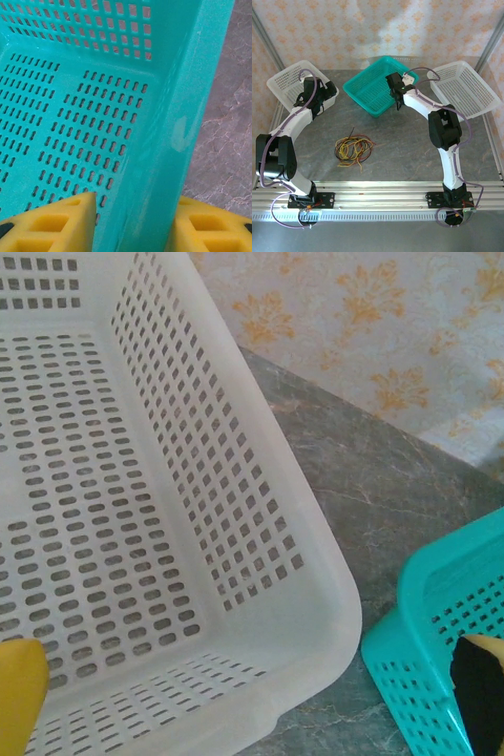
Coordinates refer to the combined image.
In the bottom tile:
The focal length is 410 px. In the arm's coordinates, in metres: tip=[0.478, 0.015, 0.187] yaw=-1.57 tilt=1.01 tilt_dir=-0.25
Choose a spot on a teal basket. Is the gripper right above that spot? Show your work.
Teal basket: at (498, 588)
Going straight down, the gripper lands at: (161, 696)
Offset right in the image ≈ 0.287 m
Offset up in the image ≈ 0.093 m
Image right, in the arm's axes = (cos(yaw), sin(yaw)) = (cos(-1.57), sin(-1.57)) = (0.001, -1.000)
Image up, in the arm's axes = (-sin(yaw), cos(yaw)) = (1.000, 0.001)
Move = offset right × image right + offset up × image up = 0.287 × (0.001, -1.000) + 0.093 × (1.000, 0.001) = (0.093, -0.287) m
New position = tip + move = (0.478, 0.015) + (0.093, -0.287) = (0.571, -0.272) m
Distance to move = √(0.093² + (-0.287)²) = 0.302 m
Lined up (within 0.02 m)? 0.302 ≥ 0.02, so no
